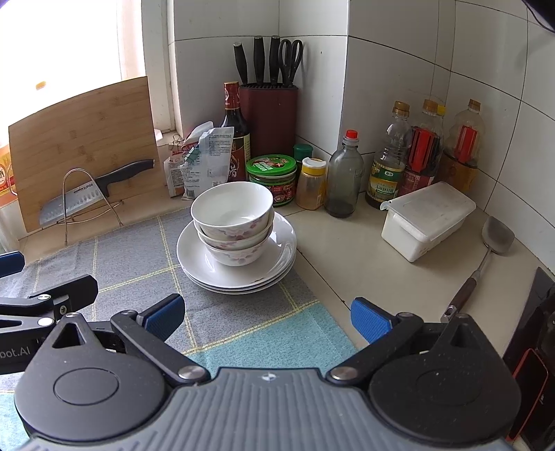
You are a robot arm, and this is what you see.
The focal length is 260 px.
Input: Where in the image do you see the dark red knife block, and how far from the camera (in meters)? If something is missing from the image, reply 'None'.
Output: (269,117), 0.508 m
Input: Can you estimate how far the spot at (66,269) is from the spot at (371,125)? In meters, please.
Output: 0.664 m
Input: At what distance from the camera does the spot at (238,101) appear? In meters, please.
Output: 0.465 m
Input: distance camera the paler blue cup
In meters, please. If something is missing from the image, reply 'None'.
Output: None
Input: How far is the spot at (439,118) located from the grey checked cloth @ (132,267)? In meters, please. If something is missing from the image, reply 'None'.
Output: 0.672 m
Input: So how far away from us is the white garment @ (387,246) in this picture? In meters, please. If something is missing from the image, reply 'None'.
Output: None
